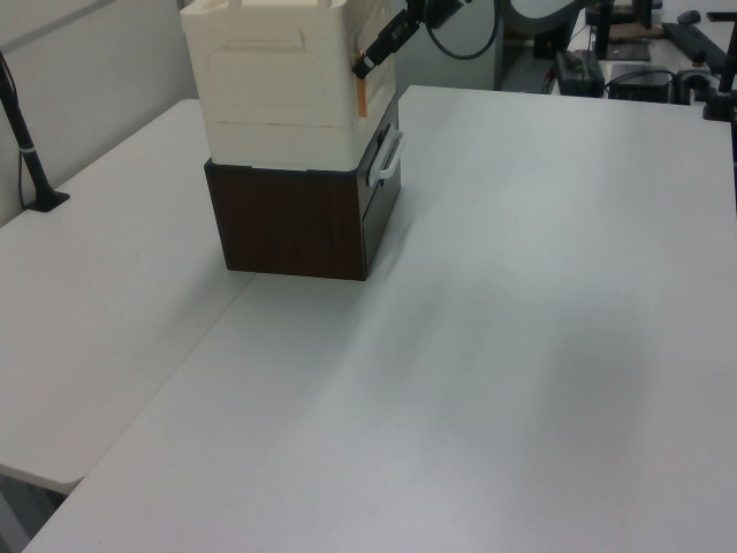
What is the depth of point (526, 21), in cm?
82.2
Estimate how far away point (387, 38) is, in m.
0.948
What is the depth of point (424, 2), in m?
0.936
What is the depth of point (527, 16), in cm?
81.6
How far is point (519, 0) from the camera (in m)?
0.807
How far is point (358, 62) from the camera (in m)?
1.021
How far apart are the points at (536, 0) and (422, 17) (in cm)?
19.2
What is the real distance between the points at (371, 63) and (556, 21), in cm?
28.7
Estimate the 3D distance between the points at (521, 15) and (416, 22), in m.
0.181
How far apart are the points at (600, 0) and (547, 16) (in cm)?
6.0
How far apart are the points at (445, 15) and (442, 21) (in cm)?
1.1
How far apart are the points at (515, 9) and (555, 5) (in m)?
0.045
